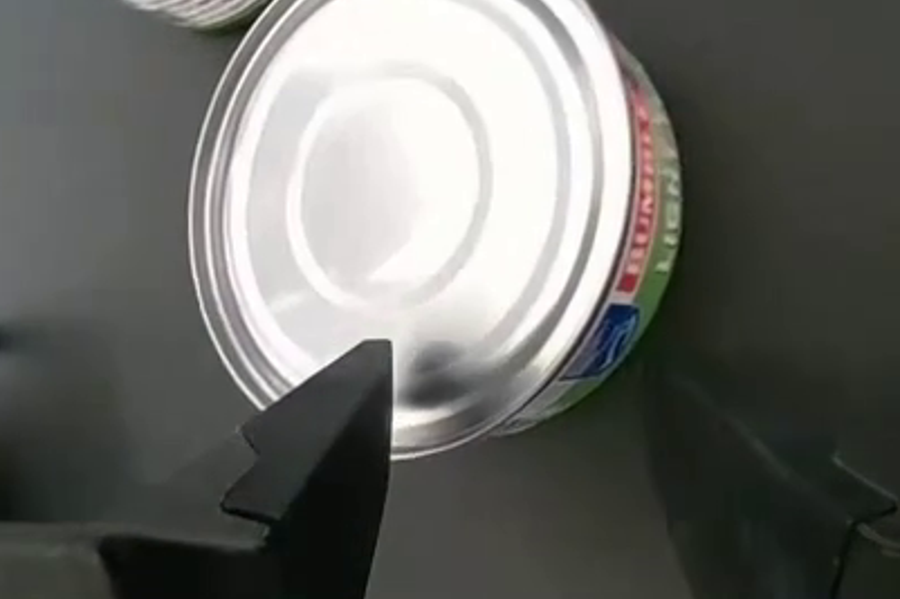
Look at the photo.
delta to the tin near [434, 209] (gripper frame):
0.014 m left, 0.023 m up and 0.009 m forward
